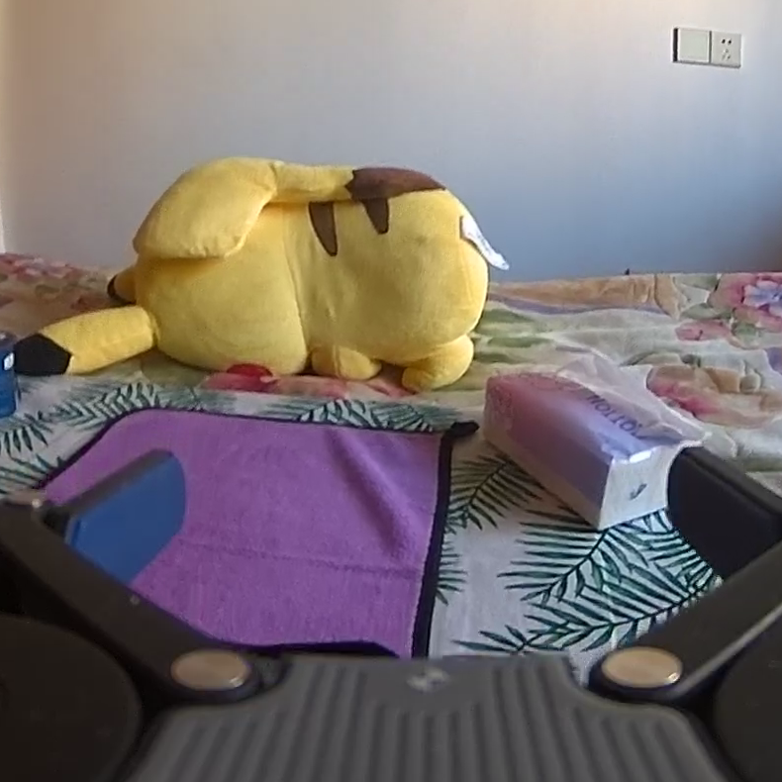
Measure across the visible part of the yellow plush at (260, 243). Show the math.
Actual size ~ 21.4 cm
Edge pixels: (256, 363), (264, 160)
Size in pixels = sqrt((264 - 256)**2 + (363 - 160)**2) = 203 px
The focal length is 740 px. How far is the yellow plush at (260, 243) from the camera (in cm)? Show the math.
Distance from the camera = focal length * actual size / size in pixels = 740 * 21.4 / 203 = 78.0 cm
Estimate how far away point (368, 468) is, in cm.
51.8
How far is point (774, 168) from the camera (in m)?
1.659
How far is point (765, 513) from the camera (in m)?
0.093
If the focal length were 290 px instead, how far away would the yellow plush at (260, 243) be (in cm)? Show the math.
Distance from the camera = focal length * actual size / size in pixels = 290 * 21.4 / 203 = 30.6 cm
